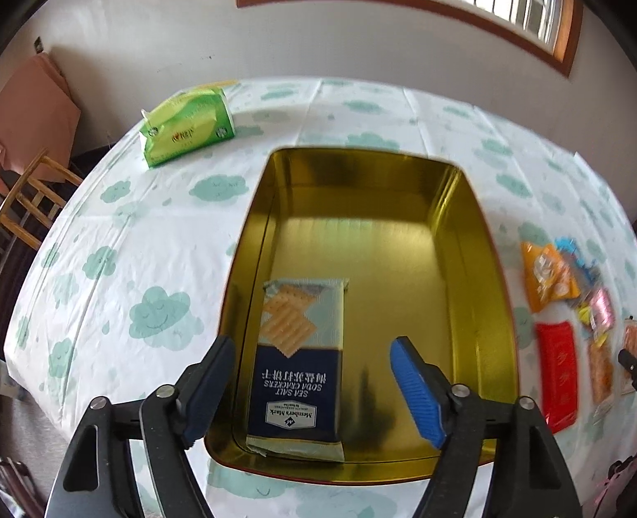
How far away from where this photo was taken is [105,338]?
16.5 centimetres

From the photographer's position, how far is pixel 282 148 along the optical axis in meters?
0.20

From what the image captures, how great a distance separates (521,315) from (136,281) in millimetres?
361

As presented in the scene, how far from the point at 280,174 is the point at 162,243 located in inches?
5.27

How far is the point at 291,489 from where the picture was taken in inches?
4.47

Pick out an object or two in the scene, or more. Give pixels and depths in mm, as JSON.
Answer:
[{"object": "green tissue pack", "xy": [186, 122], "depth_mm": 269}, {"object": "counter", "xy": [107, 248], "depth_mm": 218}, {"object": "gold tin", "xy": [458, 256], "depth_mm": 205}, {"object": "soda cracker pack", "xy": [299, 364], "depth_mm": 145}]

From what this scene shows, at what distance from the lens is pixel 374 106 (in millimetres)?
361

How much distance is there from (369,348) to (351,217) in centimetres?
11.6

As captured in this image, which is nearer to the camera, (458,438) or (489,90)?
(458,438)

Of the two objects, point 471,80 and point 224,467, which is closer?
point 224,467

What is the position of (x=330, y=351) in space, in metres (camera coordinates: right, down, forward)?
(0.008, 0.057, 0.150)

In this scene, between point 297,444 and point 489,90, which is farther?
point 489,90

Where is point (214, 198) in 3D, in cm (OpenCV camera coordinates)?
(-10.8, -6.4, 24.7)

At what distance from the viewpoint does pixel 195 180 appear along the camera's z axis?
0.870ft

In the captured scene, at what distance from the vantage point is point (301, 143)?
0.30 metres

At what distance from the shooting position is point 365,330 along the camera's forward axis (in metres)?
0.17

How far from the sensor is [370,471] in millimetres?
105

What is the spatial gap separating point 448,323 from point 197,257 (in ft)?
0.71
